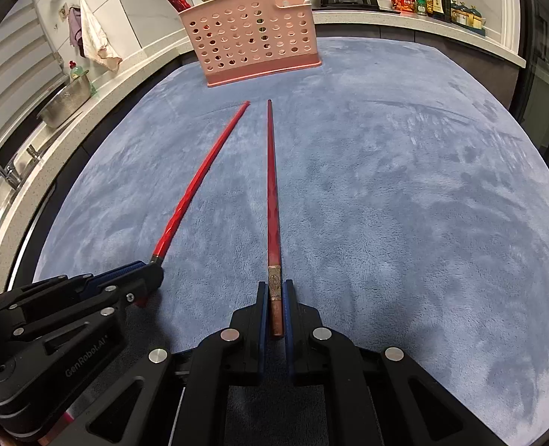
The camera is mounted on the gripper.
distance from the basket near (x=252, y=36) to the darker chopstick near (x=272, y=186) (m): 0.256
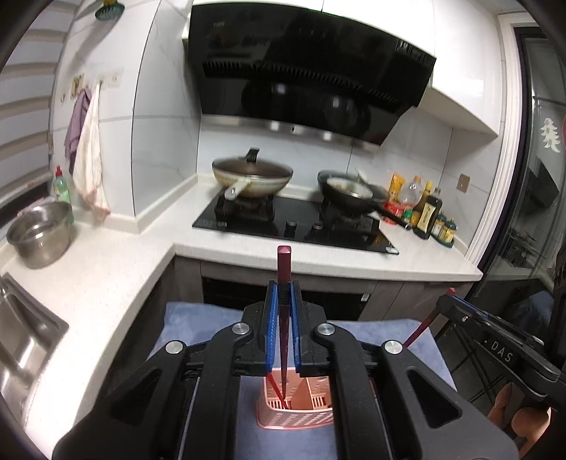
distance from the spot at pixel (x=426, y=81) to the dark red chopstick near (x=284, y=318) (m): 0.919
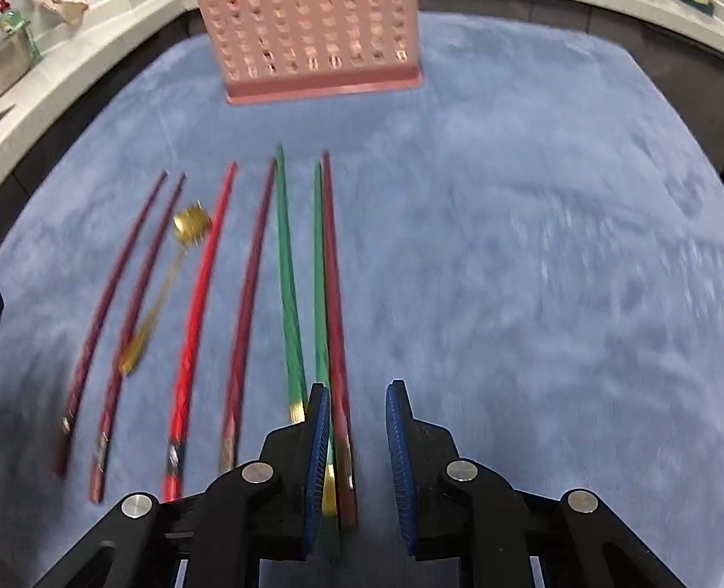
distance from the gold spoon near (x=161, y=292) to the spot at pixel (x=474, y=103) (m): 0.286
